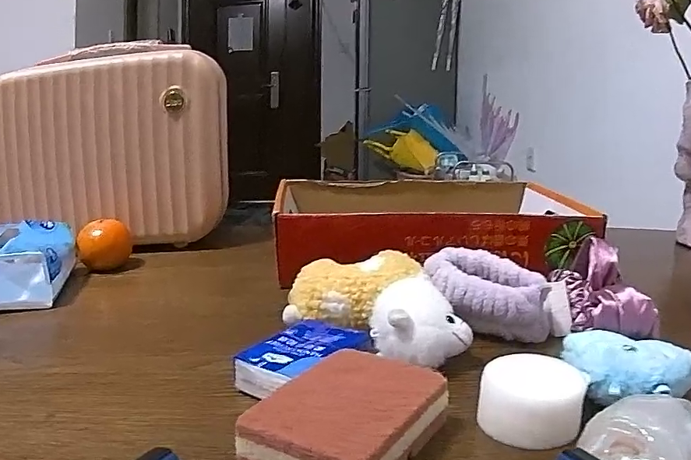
Input: State whether the pink case at 104,157 lies to the right or left of the white sheep plush at 419,324 as seen in the image.
a. right
b. left
Output: b.
Input: Would getting the blue plush at 633,363 to the orange at 104,244 involve moving it closer to the camera or farther from the camera?
a. closer
b. farther
Output: b.
Input: Getting the blue plush at 633,363 to the orange at 104,244 means moving it which way on screen, right or left?
a. right
b. left
Output: b.
Input: For the blue plush at 633,363 to reach the pink case at 104,157, which depth direction relative to the camera is needed: farther or closer?
a. closer
b. farther
Output: b.
Input: Does sliding the orange at 104,244 across to the white foam puck bring it closer to the camera or take it farther from the camera?
a. farther
b. closer
Output: b.
Input: Given a maximum jaw aperture of 8.8 cm, is the white foam puck too wide to be grasped between the jaws?
a. No
b. Yes
Output: a.
